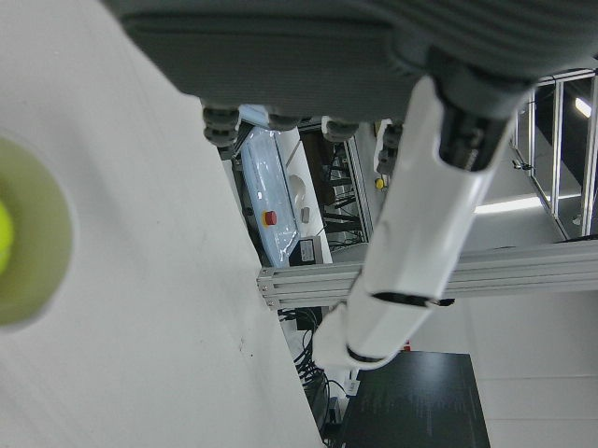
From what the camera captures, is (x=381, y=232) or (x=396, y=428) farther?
(x=396, y=428)

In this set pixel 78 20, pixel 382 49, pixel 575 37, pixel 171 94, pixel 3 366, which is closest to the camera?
pixel 575 37

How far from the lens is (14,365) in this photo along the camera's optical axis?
28.9cm

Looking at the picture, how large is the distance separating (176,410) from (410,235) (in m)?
0.438

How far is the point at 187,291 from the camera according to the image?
49.7cm

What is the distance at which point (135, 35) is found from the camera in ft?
0.268

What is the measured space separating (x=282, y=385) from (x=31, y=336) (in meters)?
0.526

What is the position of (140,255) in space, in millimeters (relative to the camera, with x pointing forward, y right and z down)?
(425, -157, 33)

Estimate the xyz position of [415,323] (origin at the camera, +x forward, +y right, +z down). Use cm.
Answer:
(11.6, 3.1, 2.7)

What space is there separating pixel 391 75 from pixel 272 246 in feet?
2.664

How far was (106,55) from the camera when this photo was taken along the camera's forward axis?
407 millimetres

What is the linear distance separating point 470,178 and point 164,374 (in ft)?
1.409

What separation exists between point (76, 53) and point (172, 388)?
1.098 feet

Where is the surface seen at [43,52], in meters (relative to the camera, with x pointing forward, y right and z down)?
(0.338, -0.202, -0.133)

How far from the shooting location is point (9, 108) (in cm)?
30.5

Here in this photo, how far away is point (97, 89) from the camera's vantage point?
39.2 centimetres

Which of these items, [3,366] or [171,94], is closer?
[3,366]

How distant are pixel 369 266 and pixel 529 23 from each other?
0.064 m

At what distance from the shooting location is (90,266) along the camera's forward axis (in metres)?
0.361

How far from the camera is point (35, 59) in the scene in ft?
1.083

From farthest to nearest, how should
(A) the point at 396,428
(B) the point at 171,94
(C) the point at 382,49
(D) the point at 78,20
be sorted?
1. (A) the point at 396,428
2. (B) the point at 171,94
3. (D) the point at 78,20
4. (C) the point at 382,49

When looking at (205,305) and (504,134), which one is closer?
(504,134)

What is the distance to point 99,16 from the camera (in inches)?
15.85
